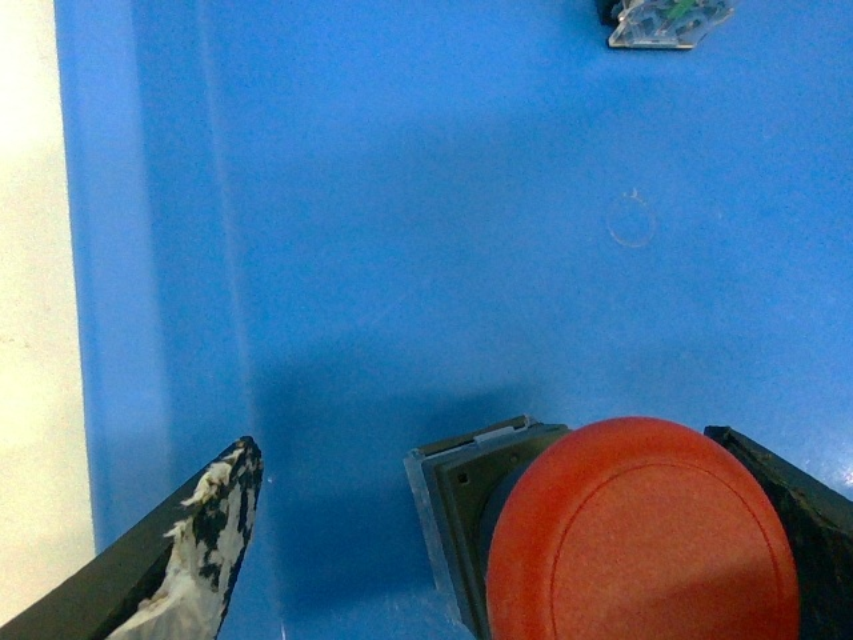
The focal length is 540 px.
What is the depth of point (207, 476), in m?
0.082
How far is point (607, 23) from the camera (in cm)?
16.2
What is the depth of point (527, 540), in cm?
6.1
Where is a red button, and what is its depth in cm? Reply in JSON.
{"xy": [637, 534], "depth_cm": 6.2}
